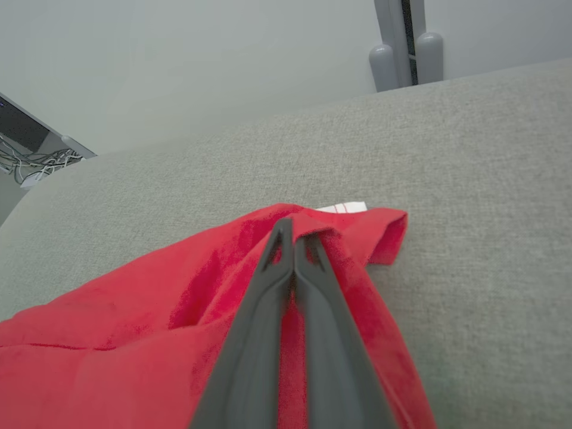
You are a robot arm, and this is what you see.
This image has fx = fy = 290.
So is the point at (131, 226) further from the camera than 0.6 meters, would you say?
no
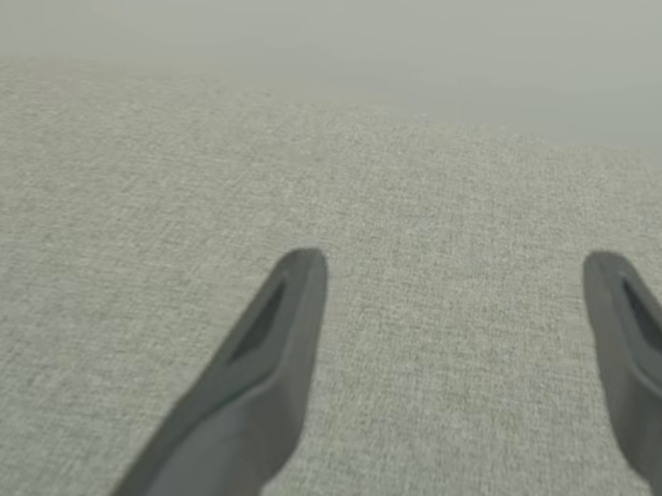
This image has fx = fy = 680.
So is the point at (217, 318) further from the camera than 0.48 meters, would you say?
no
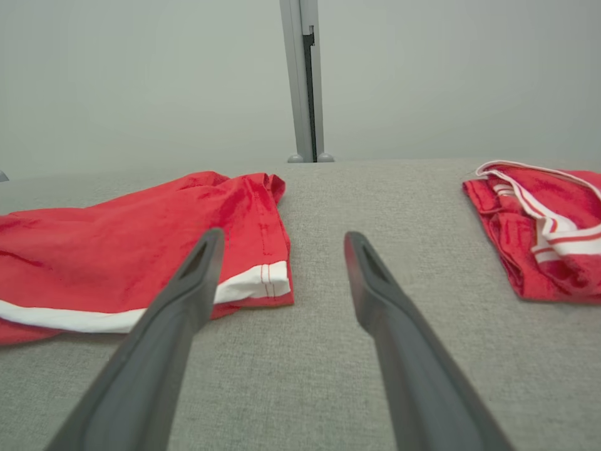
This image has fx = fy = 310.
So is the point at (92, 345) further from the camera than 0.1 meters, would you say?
yes
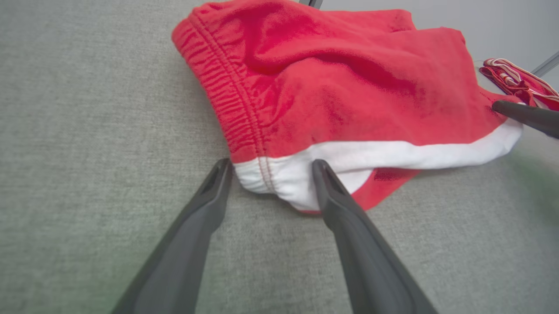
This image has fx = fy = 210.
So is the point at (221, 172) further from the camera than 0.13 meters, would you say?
no
